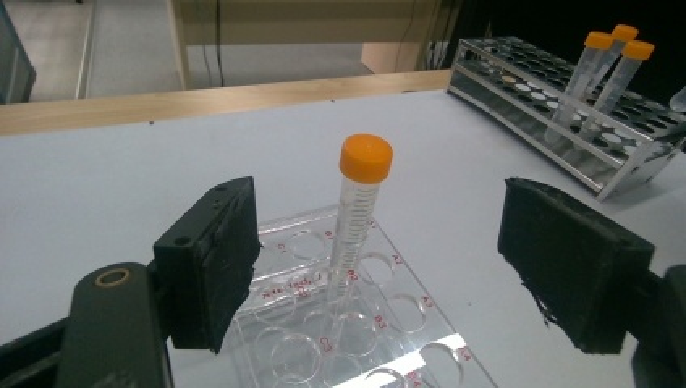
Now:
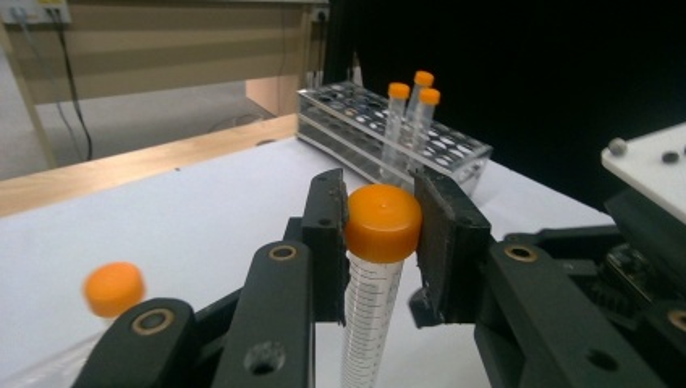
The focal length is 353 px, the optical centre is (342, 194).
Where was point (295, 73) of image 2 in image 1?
[417, 41]
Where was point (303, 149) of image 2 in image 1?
[453, 102]
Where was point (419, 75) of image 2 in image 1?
[622, 28]
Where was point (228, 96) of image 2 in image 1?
[344, 59]
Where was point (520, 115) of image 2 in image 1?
out of view
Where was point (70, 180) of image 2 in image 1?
[237, 98]
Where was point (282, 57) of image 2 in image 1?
[408, 22]
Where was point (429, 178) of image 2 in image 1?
on the gripper
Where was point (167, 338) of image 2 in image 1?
on the gripper
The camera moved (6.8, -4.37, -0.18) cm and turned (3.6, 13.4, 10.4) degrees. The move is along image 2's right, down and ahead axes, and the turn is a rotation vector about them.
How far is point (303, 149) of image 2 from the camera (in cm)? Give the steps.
Match in image 1: (453, 102)
Lens distortion: small
With the camera's turn undone = (453, 102) rotated by (-3.6, -13.4, -10.4) degrees = (351, 118)
Shift in x = 351 − 303 = 48 px
Pixels from centre = 351 − 342 = 9 px
Depth = (focal length × move right − pixels from centre × move ahead) ÷ shift = (353 × 6.8 − 9 × (-0.18)) ÷ 48 = (2400.4 − (-1.62)) ÷ 48 = 2402.02 ÷ 48 = 50.0 cm
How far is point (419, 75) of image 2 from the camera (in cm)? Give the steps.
Match in image 1: (622, 28)
Lens distortion: small
With the camera's turn undone = (622, 28) rotated by (-3.6, -13.4, -10.4) degrees = (476, 40)
Shift in x = 476 − 419 = 57 px
Pixels from centre = 476 − 342 = 134 px
Depth = (focal length × move right − pixels from centre × move ahead) ÷ shift = (353 × 6.8 − 134 × (-0.18)) ÷ 57 = (2400.4 − (-24.12)) ÷ 57 = 2424.52 ÷ 57 = 42.5 cm
